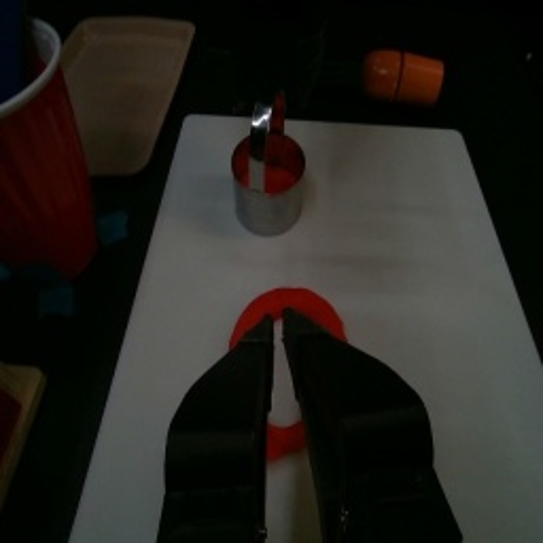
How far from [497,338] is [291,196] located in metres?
0.158

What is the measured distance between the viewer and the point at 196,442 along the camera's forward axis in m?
0.071

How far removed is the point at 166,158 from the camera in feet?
1.003

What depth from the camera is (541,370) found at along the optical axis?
21.0cm

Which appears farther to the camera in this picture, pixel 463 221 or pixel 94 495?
pixel 463 221

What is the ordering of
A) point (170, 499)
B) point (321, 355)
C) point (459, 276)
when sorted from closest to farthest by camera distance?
point (170, 499) < point (321, 355) < point (459, 276)

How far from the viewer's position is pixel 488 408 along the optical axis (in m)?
0.198

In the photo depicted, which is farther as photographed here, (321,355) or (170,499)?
(321,355)

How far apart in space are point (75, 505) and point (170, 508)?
14.8 cm

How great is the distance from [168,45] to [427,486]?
43.7 centimetres

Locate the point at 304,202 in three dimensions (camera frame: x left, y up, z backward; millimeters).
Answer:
(-28, 44, -279)

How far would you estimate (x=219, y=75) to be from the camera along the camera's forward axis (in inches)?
14.48

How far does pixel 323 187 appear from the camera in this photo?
0.287 metres

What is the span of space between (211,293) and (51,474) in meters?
0.122

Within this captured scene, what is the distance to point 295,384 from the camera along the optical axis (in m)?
0.129

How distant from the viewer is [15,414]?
0.188 metres

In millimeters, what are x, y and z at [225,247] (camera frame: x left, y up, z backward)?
(36, 15, -262)
